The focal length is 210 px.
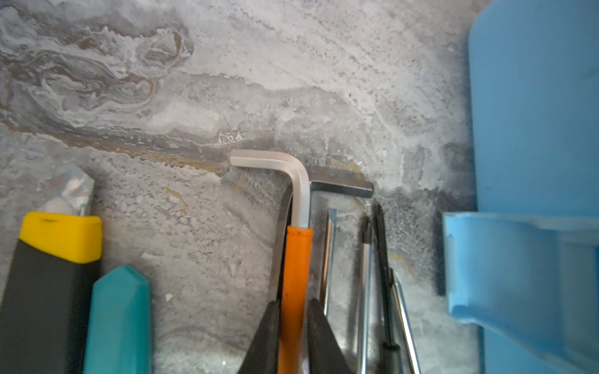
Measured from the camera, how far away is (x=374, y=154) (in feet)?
0.370

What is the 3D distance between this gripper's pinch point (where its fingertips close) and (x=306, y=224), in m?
0.039

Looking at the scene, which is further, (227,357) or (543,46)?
(227,357)

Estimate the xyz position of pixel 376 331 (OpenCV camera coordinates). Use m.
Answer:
(0.044, 0.067, 0.109)

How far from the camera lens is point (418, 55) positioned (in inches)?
4.56

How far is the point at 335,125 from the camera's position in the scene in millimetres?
112

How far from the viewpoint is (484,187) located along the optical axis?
0.104 meters

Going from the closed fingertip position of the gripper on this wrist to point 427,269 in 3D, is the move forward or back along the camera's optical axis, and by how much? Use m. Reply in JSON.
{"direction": "forward", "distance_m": 0.018}

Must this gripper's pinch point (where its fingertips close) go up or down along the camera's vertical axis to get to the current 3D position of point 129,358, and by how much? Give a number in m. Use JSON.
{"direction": "down", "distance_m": 0.019}

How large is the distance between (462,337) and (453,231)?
0.057m

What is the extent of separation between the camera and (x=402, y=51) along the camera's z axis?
116 millimetres

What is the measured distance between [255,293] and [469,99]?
15.2cm

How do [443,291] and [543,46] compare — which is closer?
[543,46]

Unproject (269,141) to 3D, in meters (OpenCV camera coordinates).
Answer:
(-0.013, -0.026, 0.110)

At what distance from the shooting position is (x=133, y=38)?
0.109 m

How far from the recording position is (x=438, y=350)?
0.111 meters

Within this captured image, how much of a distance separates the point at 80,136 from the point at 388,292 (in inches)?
6.74

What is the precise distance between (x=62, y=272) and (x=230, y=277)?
0.233 feet

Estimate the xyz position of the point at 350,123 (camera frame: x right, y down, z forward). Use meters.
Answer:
(0.031, -0.035, 0.113)

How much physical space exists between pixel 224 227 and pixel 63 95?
0.338 feet

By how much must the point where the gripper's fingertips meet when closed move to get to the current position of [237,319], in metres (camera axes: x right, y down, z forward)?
(-0.027, 0.009, 0.012)

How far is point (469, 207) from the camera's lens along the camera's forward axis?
114 millimetres

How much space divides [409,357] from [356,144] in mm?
102

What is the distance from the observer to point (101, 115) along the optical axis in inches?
4.20
